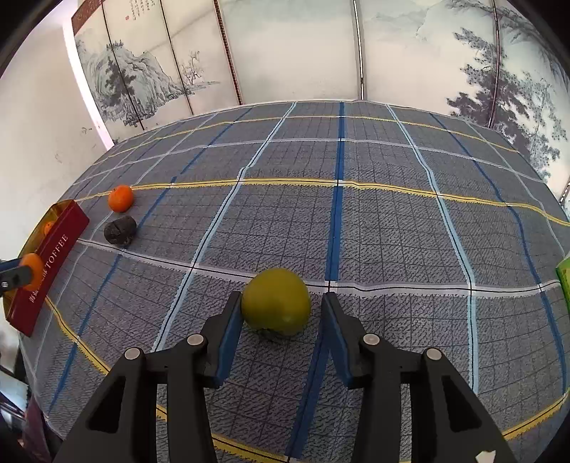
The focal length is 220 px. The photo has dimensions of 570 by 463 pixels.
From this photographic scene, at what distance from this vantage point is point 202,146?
12.80 inches

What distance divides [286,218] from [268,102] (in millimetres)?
426

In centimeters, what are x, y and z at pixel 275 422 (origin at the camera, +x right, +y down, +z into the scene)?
(-0.3, 9.3, 8.5)

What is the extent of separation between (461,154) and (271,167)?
0.275 metres

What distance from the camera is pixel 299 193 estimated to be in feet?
0.651

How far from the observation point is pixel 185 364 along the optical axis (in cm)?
6.1

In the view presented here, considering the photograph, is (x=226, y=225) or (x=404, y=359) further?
(x=226, y=225)

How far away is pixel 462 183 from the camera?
0.179 metres

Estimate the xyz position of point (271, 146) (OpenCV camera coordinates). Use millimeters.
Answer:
(-15, -130, 276)

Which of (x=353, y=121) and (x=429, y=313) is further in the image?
(x=353, y=121)

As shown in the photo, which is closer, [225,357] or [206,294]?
[225,357]

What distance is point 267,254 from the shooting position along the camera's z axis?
15.9cm

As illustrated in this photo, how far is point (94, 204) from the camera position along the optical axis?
0.289 metres

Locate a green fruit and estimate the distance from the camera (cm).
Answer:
(276, 301), 10.1 cm

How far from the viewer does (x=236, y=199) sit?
0.208 meters

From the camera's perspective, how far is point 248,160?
0.259 m

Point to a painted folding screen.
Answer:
(291, 49)

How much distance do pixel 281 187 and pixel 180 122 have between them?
1.667 ft
